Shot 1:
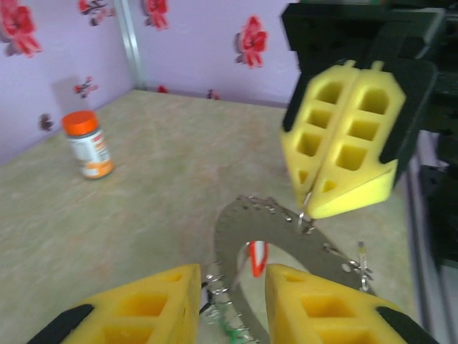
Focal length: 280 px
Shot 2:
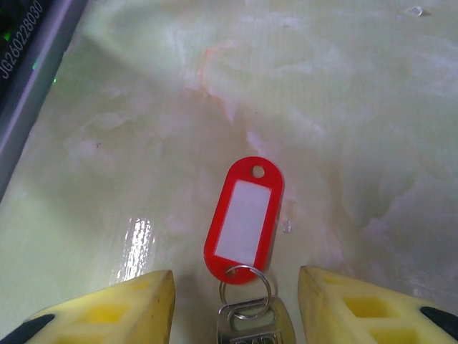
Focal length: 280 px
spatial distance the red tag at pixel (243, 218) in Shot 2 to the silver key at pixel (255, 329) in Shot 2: 3.7 centimetres.
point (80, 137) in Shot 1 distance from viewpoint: 43.8 centimetres.
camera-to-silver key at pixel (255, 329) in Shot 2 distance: 9.2 centimetres.
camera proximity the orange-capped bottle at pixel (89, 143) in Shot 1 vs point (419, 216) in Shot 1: Point (419, 216) in Shot 1.
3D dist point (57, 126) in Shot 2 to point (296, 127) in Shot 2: 10.6 centimetres.
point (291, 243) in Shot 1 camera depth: 13.9 centimetres.
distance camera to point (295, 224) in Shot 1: 13.3 centimetres.
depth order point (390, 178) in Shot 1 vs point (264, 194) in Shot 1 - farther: Point (264, 194) in Shot 1.
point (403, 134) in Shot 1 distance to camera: 10.3 centimetres.
